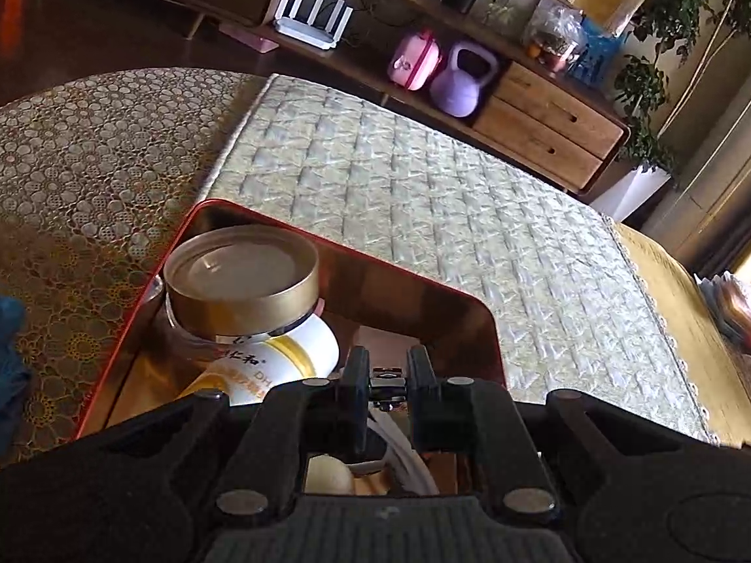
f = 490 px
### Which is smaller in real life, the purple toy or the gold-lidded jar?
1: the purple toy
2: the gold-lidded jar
2

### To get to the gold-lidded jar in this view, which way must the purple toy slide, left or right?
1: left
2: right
1

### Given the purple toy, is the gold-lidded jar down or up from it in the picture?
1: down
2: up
1

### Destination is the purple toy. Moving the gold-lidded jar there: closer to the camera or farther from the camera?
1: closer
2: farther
2

